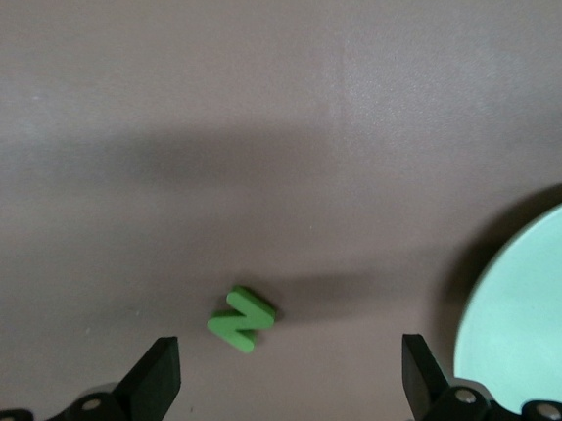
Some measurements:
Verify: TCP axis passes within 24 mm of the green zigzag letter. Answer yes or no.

no

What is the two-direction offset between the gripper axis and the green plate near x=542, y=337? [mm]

right by 152 mm / down by 30 mm

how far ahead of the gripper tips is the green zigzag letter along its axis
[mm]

58 mm

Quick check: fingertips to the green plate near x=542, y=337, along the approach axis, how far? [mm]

64 mm

